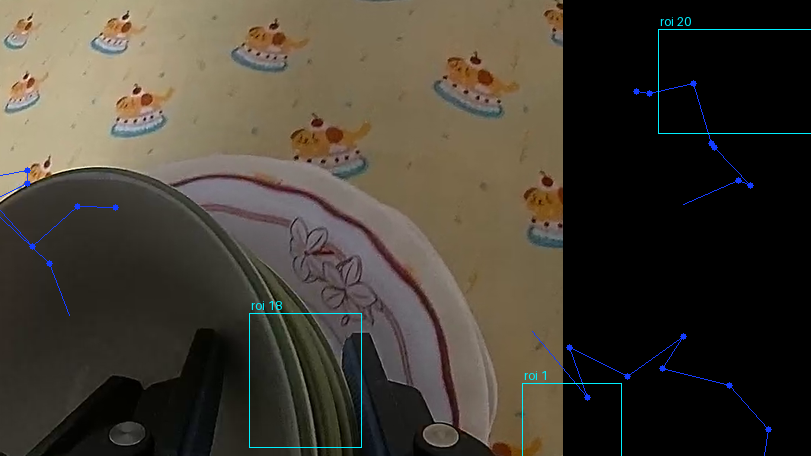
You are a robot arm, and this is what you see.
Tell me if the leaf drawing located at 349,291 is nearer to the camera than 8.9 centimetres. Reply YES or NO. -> NO
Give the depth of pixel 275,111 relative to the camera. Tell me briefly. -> Looks like 24 centimetres.
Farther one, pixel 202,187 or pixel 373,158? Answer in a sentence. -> It would be pixel 373,158.
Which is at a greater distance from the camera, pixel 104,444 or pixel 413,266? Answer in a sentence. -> Pixel 413,266 lies farther out.
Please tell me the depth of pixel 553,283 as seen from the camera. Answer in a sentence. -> It's 18 centimetres away.
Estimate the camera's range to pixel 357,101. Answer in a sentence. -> The depth is 23 centimetres.
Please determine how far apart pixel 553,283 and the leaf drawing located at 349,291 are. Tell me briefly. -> Best guess: 10 centimetres.
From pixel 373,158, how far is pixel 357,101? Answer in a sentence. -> My estimate is 3 centimetres.
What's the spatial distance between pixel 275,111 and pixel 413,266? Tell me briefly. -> Somewhere around 12 centimetres.
